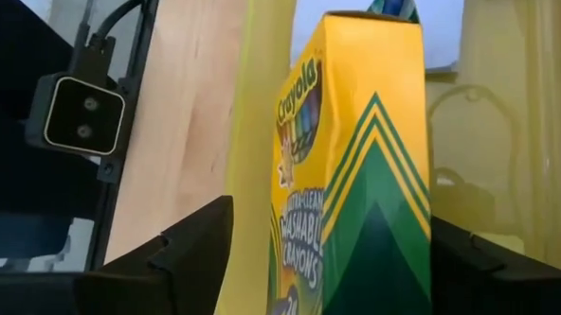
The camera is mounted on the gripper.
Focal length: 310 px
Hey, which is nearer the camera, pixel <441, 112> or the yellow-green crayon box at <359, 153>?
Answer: That would be the yellow-green crayon box at <359, 153>.
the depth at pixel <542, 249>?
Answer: Pixel <542, 249> sits about 11.0 cm away.
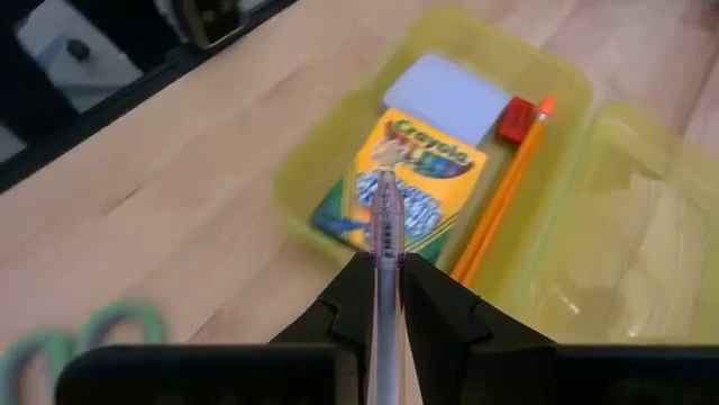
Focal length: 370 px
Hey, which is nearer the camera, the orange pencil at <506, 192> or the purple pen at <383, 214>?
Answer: That would be the purple pen.
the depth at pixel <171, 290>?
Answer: Pixel <171, 290> sits about 20.8 cm away.
